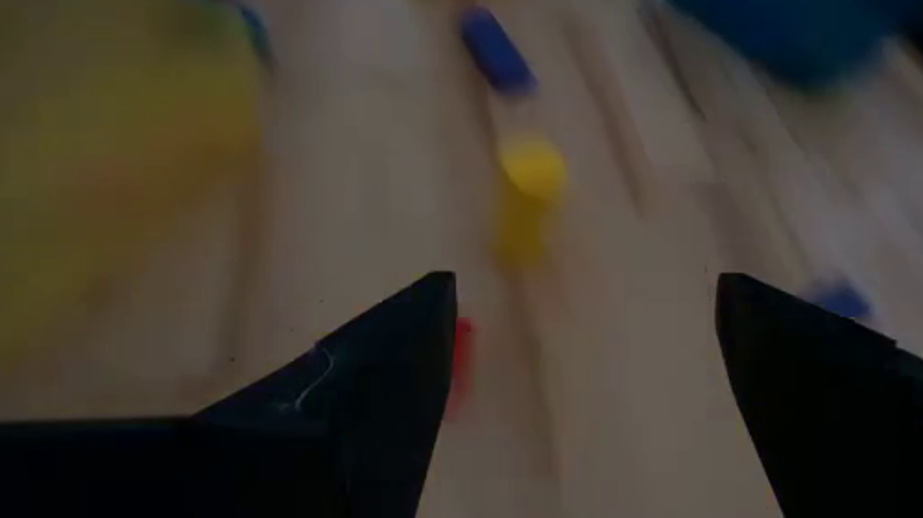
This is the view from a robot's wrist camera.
### Relative to where the hand is now, is the yellow cylinder near (532, 161) left or right? Answer in JSON.
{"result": "left"}

### Would the gripper still be short of the yellow cylinder near (532, 161) after advancing 9 cm in the direction it points? Answer in JSON.
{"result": true}

